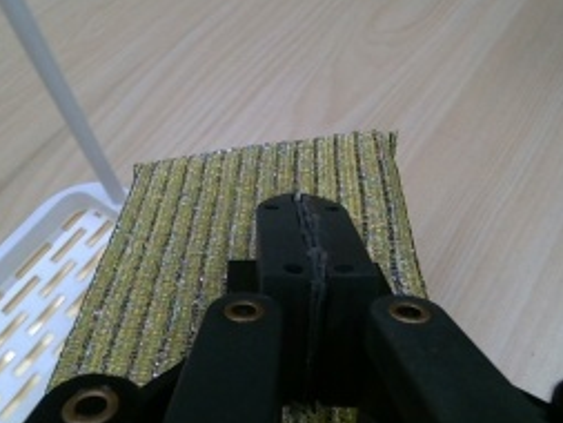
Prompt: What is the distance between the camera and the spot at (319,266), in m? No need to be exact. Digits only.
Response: 0.09

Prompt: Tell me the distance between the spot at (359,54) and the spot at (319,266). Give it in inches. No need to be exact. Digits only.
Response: 10

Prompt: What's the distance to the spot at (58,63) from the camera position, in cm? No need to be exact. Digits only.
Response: 32

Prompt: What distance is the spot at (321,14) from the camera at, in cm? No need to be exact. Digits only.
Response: 34

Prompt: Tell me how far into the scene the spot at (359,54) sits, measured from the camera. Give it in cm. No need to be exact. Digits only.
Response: 32

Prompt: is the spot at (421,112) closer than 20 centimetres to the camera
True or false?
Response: False.

